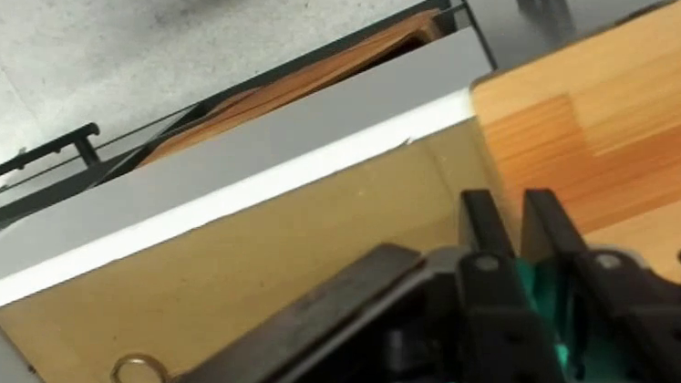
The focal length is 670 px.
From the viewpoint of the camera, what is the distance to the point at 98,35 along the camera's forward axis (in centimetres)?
90.4

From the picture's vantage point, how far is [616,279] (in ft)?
0.392

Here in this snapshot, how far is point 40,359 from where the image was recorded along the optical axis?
1.486 ft

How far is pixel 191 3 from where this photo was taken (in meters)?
0.875

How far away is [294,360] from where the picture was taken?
100mm

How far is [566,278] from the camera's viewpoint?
0.433ft

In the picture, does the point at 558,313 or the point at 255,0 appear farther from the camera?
the point at 255,0

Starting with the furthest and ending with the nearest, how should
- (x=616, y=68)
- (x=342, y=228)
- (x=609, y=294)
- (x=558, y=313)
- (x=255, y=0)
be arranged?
(x=255, y=0), (x=342, y=228), (x=616, y=68), (x=558, y=313), (x=609, y=294)

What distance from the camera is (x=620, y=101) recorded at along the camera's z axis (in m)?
0.243

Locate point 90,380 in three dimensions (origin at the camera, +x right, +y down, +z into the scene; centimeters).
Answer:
(-16.2, 12.3, 45.7)

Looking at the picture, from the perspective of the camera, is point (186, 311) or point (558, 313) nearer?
point (558, 313)

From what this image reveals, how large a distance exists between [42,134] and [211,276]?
0.658 m

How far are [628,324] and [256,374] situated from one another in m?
0.056

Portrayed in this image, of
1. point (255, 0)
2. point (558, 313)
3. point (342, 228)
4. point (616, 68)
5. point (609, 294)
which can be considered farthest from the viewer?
point (255, 0)

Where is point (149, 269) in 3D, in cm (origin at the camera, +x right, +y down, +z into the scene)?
(-11.4, 4.7, 41.6)

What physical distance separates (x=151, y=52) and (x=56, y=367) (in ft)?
1.790

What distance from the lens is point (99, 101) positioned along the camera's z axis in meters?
0.939

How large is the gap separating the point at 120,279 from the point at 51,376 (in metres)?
0.094

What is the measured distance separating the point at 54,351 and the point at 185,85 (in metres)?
0.529

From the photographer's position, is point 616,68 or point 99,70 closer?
point 616,68

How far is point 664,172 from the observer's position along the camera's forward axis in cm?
25.2

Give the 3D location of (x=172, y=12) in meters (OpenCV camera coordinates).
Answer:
(-0.217, -0.234, 0.882)

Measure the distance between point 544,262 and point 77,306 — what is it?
35.9cm
